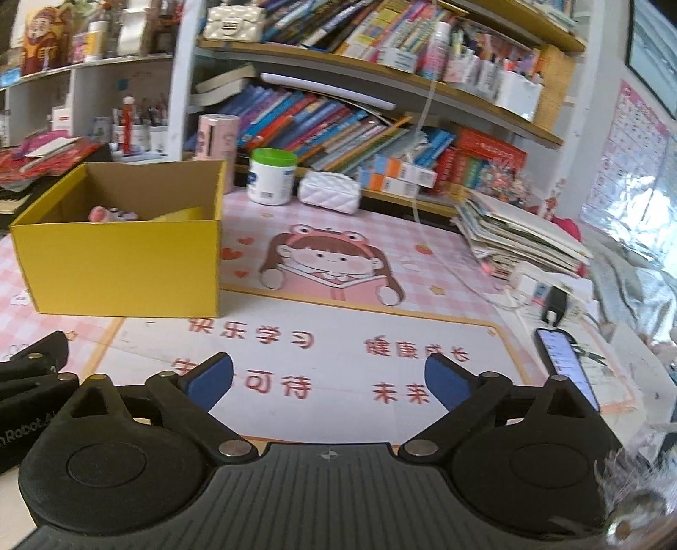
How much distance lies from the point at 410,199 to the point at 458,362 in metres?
0.472

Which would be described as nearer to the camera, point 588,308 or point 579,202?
point 588,308

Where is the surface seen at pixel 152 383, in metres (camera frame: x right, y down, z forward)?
(-0.051, 0.030, 0.080)

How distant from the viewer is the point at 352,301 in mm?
417

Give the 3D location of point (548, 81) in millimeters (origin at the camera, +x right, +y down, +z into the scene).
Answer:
(567, -512, 536)

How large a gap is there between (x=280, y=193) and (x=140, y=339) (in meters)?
0.411

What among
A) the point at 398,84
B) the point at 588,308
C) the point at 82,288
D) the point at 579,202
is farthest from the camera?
the point at 579,202

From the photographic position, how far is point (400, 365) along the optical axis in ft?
1.104

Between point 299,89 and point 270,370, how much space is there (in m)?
0.638

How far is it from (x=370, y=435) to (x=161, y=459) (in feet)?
0.801

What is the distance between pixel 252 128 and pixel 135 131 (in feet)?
1.338

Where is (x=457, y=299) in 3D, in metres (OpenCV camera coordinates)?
(0.208, 0.029, 0.475)

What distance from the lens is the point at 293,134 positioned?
698 mm

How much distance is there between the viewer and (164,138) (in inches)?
30.12

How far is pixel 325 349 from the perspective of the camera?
335mm

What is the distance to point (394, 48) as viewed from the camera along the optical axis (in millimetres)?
513

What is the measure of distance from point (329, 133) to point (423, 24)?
369 mm

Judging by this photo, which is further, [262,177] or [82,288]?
[262,177]

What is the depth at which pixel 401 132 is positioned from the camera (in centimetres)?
69.1

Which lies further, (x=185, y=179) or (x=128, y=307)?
(x=185, y=179)

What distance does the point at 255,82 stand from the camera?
63.9 cm

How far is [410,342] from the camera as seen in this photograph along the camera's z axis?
371mm

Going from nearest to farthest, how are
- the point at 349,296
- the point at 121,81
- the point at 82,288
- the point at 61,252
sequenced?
the point at 61,252, the point at 82,288, the point at 349,296, the point at 121,81
